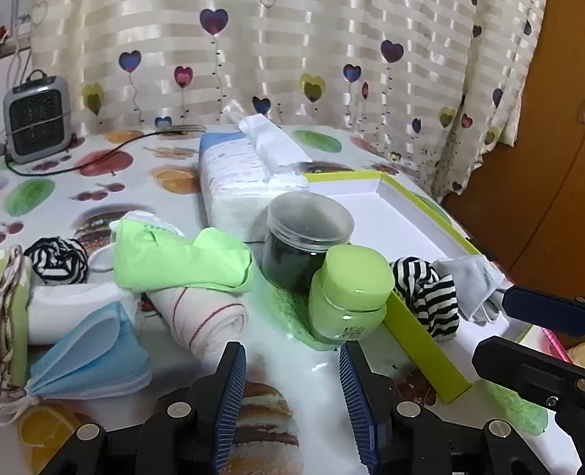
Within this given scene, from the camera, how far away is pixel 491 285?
24.1cm

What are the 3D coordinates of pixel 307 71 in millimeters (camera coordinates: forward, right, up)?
(684, 36, 407)

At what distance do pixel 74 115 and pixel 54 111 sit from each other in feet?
0.558

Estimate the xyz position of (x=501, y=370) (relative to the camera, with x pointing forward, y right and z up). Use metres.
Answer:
(0.092, 0.081, -0.049)

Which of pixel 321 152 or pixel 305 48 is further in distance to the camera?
pixel 305 48

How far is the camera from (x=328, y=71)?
0.674 meters

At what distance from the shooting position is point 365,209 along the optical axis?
39.0 centimetres

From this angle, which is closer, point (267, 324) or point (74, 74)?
point (267, 324)

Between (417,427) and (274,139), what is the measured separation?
28.7 cm

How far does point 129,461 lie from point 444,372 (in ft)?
0.678

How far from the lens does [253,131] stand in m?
0.330

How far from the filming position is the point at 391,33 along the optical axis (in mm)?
669

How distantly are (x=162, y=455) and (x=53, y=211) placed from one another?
350 mm

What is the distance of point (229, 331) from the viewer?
0.621 feet

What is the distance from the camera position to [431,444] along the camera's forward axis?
57 mm

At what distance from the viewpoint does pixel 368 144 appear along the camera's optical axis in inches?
23.49

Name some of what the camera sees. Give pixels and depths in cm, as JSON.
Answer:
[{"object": "blue face mask", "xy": [98, 355], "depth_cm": 14.6}, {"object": "dark jar", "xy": [304, 240], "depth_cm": 22.4}, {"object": "tissue pack", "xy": [241, 179], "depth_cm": 26.0}, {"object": "black-and-white striped sock", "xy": [428, 289], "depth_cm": 23.5}, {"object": "rolled white cloth", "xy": [210, 325], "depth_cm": 17.2}, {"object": "green cloth", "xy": [185, 259], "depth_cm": 19.2}]

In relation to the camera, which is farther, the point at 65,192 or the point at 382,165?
the point at 382,165
